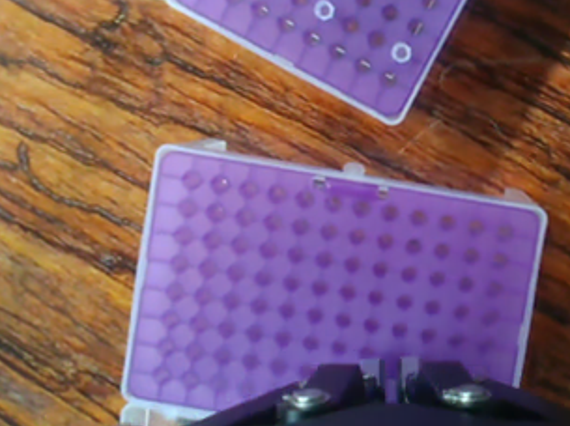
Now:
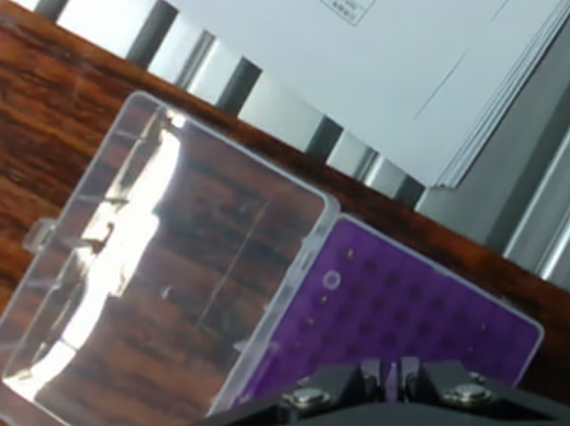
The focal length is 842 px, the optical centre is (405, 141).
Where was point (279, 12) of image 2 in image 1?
out of view
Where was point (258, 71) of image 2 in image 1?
out of view
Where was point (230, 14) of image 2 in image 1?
out of view
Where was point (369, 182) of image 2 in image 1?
out of view
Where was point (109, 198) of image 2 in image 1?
out of view
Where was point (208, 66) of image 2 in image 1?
out of view
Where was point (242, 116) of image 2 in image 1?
out of view
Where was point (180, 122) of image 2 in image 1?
out of view
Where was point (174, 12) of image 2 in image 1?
out of view
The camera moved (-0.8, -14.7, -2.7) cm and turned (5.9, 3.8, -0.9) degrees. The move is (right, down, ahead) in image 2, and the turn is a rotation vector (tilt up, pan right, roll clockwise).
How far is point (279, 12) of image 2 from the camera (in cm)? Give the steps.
In image 1: out of view, so can't triangulate
Depth by eye ≈ 33.4 cm
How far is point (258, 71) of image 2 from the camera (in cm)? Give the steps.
In image 1: out of view, so can't triangulate
Depth by eye ≈ 33.4 cm
